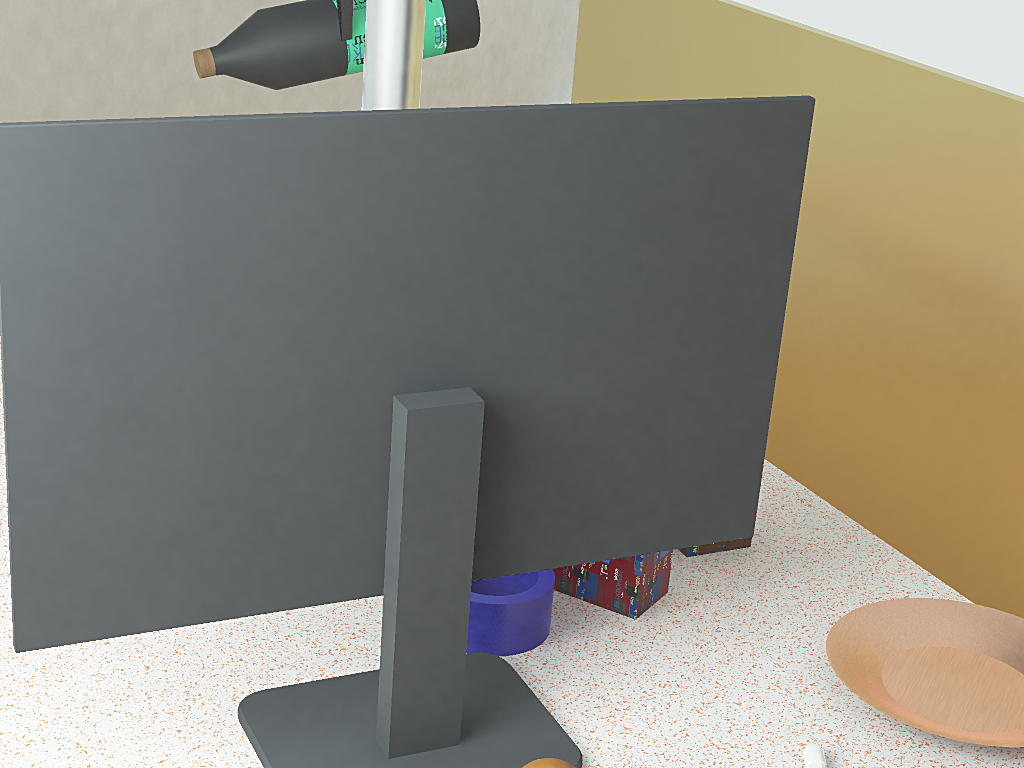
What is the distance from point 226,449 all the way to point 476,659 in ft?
1.120

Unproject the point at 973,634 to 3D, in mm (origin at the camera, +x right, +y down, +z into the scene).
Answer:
(388, 210, 1448)

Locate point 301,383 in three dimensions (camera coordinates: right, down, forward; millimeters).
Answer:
(-136, 0, 1110)

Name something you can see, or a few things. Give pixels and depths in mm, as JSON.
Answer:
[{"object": "plate", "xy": [936, 666], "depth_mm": 1408}]

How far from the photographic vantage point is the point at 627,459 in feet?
4.084

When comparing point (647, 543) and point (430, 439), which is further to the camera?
point (647, 543)

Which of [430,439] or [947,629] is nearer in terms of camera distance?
[430,439]

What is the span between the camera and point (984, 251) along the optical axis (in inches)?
75.81

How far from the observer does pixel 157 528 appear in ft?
3.627

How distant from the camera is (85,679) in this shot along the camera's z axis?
1.305 metres

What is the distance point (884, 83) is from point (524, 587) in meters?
0.906

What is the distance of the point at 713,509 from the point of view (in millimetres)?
1297

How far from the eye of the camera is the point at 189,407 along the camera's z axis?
108.3cm

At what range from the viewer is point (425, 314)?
1.129 metres

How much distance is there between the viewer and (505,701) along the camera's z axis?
1302 mm

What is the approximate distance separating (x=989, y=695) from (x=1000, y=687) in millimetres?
18

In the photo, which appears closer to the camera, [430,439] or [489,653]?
[430,439]

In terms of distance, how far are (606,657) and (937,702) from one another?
26.3 centimetres
